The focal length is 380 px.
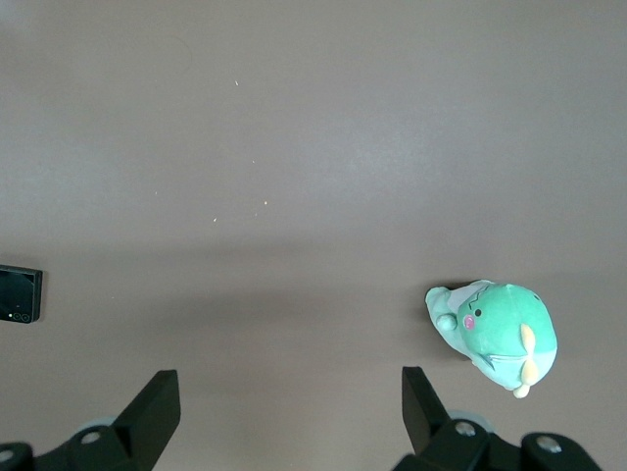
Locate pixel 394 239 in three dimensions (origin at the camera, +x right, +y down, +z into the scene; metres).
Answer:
(0.117, 0.004, 0.567)

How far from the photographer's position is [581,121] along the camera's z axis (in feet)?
1.770

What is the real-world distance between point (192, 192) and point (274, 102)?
181 millimetres

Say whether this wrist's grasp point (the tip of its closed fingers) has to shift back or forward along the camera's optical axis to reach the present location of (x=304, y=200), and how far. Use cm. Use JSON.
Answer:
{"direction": "forward", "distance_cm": 40.1}

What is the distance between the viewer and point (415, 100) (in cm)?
54.3

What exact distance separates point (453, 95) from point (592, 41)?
0.204 m

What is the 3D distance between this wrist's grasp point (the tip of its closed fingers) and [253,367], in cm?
46.4

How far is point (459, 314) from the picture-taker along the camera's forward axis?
45.8cm

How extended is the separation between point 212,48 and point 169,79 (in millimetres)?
77

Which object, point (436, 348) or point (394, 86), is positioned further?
point (436, 348)

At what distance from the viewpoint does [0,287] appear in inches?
22.80

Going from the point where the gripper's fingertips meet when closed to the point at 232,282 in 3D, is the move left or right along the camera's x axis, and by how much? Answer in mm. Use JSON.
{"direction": "left", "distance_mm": 117}

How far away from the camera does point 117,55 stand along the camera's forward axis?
54.8 cm

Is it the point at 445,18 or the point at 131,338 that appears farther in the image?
the point at 131,338

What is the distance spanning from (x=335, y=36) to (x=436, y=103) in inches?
6.80

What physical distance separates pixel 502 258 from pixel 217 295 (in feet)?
1.429

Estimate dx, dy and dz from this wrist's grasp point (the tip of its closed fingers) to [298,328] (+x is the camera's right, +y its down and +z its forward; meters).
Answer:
(-0.016, 0.081, 0.423)

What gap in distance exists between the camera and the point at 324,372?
1.947 feet

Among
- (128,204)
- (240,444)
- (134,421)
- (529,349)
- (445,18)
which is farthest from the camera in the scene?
(240,444)

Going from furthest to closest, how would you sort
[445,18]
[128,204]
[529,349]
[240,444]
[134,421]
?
[240,444]
[128,204]
[445,18]
[529,349]
[134,421]

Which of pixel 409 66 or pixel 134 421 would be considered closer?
pixel 134 421

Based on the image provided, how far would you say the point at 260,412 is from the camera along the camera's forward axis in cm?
60.4

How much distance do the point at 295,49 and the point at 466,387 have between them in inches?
22.48

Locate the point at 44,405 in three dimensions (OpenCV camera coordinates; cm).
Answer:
(-44.2, 27.5, 61.2)

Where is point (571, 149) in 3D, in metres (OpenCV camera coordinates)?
(0.371, -0.127, 0.544)

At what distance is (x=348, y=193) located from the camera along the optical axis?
561 mm

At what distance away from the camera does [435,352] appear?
0.585m
